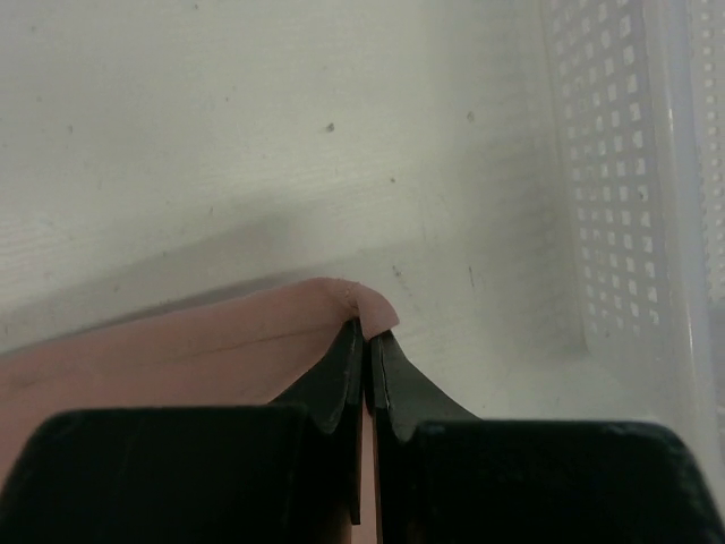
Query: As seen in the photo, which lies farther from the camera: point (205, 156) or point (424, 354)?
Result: Point (424, 354)
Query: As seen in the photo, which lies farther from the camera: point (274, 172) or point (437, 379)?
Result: Point (437, 379)
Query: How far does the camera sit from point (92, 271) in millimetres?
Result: 201 mm
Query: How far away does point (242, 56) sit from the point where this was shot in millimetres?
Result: 206 mm
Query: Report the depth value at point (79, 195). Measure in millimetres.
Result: 196 mm
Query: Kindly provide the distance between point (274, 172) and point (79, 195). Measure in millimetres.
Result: 86 mm
